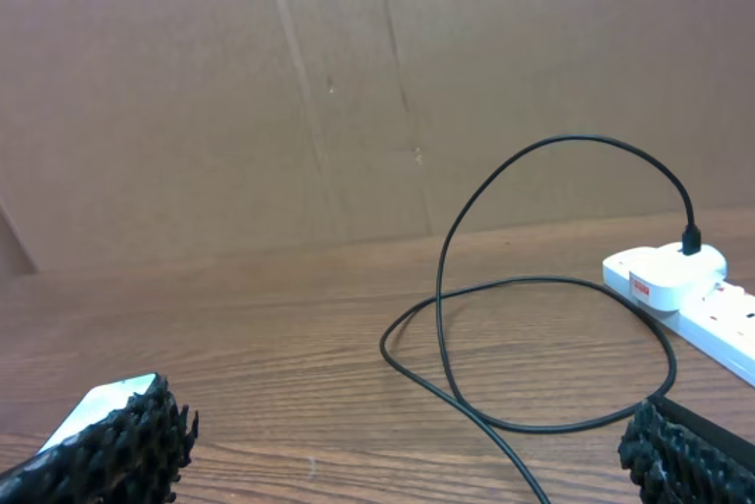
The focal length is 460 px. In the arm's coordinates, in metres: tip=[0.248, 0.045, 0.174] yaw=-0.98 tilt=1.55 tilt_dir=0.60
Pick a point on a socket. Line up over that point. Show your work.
Socket: pixel (737, 315)
Spot straight below the gripper: below the image
Error right in the image ≈ 0.210 m
Error up in the image ≈ 0.216 m
Image right, in the arm's axes = (cos(yaw), sin(yaw)) = (cos(-0.98), sin(-0.98)) = (0.557, -0.830)
Image up, in the arm's axes = (-sin(yaw), cos(yaw)) = (0.830, 0.557)
Move = error right × image right + error up × image up = 0.210 × (0.557, -0.830) + 0.216 × (0.830, 0.557) = (0.296, -0.054) m
Target = tip + move = (0.248, 0.045) + (0.296, -0.054) = (0.544, -0.009) m
Length of the move = √(0.296² + (-0.054)²) = 0.301 m
Lined up before moving (within 0.02 m)? 0.301 ≥ 0.02, so no
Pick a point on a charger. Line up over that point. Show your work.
Charger: pixel (677, 276)
Spot straight below the gripper: below the image
Error right in the image ≈ 0.176 m
Error up in the image ≈ 0.241 m
Image right, in the arm's axes = (cos(yaw), sin(yaw)) = (cos(-0.98), sin(-0.98)) = (0.557, -0.830)
Image up, in the arm's axes = (-sin(yaw), cos(yaw)) = (0.830, 0.557)
Move = error right × image right + error up × image up = 0.176 × (0.557, -0.830) + 0.241 × (0.830, 0.557) = (0.298, -0.012) m
Target = tip + move = (0.248, 0.045) + (0.298, -0.012) = (0.546, 0.033) m
Length of the move = √(0.298² + (-0.012)²) = 0.298 m
Lined up before moving (within 0.02 m)? 0.298 ≥ 0.02, so no
